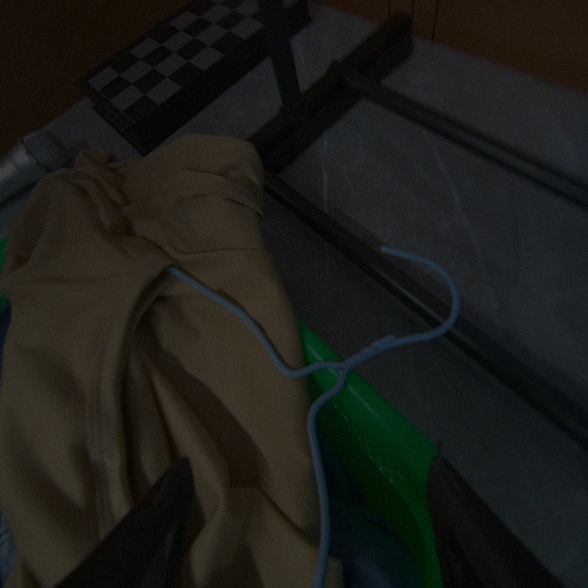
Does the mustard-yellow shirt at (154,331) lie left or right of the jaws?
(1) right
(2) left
(2) left
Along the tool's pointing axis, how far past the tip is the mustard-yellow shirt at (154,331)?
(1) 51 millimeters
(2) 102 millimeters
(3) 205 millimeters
(2) 102 millimeters
